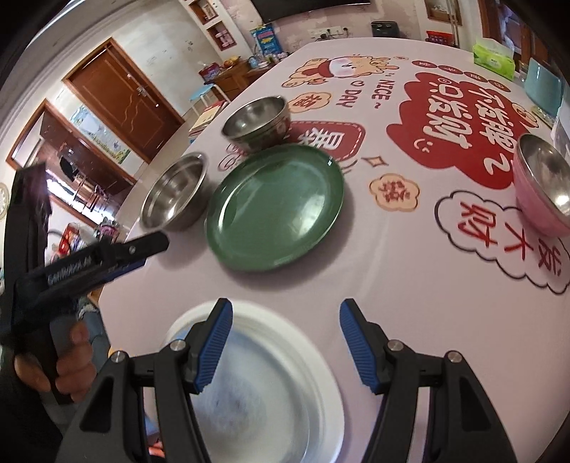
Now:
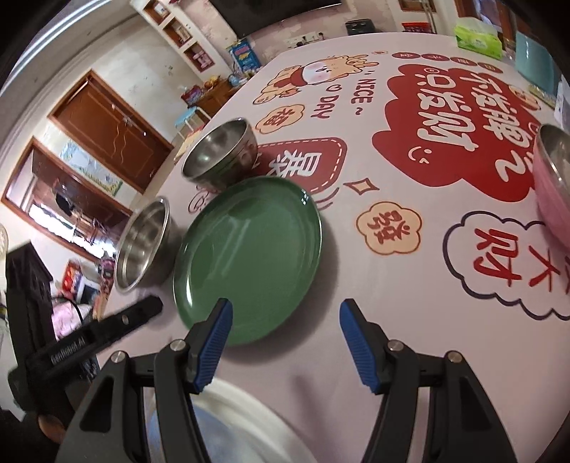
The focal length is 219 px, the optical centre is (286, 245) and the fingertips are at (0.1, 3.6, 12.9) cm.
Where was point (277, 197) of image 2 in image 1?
[310, 161]
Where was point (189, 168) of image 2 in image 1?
[228, 130]
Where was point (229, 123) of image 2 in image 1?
[268, 98]
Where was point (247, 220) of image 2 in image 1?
[280, 177]
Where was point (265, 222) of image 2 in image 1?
[298, 179]
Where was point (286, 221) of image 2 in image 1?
[316, 179]
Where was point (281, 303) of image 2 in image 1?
[307, 237]
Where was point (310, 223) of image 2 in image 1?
[336, 183]
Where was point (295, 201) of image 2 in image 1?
[324, 165]
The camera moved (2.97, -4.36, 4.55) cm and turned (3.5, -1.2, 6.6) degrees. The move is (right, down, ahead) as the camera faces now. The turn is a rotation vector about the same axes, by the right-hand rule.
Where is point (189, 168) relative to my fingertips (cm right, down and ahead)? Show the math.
Match in image 1: (228, 130)
Lens distortion: large, but it has little effect on this depth
Without the rotation = (228, 130) rotated by (-3.5, 1.2, -6.6) degrees = (223, 154)
Shift in x = 223 - 189 = 34 px
Pixels from centre = 223 - 286 = -63 px
Depth = (focal length * move right - pixels from centre * move ahead) / shift = (219 * 2.97 - (-63) * 4.55) / 34 = (650.43 - (-286.65)) / 34 = 937.08 / 34 = 27.6 cm
Right of the camera ≈ -13.7 cm
Down from the camera ≈ -11.0 cm
From the fingertips = (right, down, depth) - fingertips = (-13.7, -11.0, 27.6) - (0.1, 3.6, 12.9) = (-13.8, -14.6, 14.7) cm
Would closing now pinch that exact spot? no
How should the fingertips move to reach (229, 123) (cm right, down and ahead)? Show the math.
Match in image 1: (268, 98)
Lens distortion: large, but it has little effect on this depth
Without the rotation = (268, 98) rotated by (-3.5, 1.2, -6.6) degrees = (258, 120)
Shift in x = 258 - 229 = 29 px
Pixels from centre = 258 - 286 = -28 px
Depth = (focal length * move right - pixels from centre * move ahead) / shift = (219 * 2.97 - (-28) * 4.55) / 29 = (650.43 - (-127.4)) / 29 = 777.83 / 29 = 26.8 cm
Right of the camera ≈ -8.1 cm
Down from the camera ≈ -17.4 cm
From the fingertips = (right, down, depth) - fingertips = (-8.1, -17.4, 26.8) - (0.1, 3.6, 12.9) = (-8.2, -21.0, 13.9) cm
Would closing now pinch that exact spot? no
